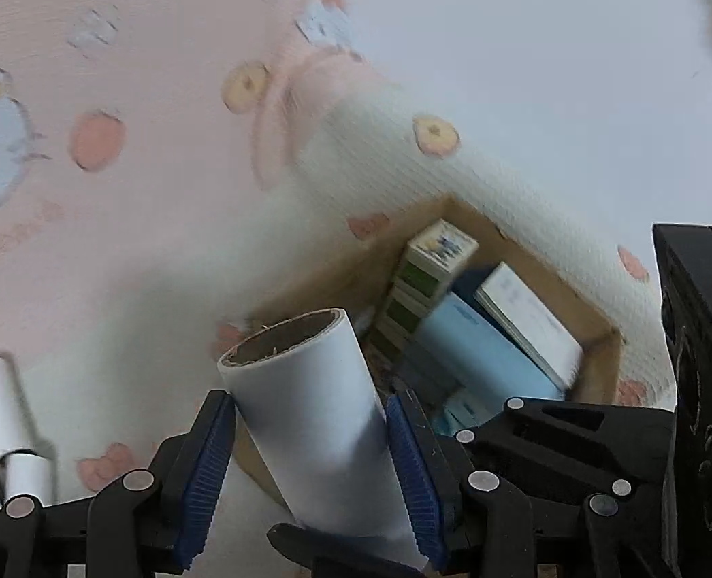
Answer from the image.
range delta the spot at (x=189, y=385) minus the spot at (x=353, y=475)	0.280 metres
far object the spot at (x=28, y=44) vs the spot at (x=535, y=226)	the spot at (x=535, y=226)
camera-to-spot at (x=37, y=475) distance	0.239 metres
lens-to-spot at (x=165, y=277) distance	0.471 metres
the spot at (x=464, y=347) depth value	0.369 metres
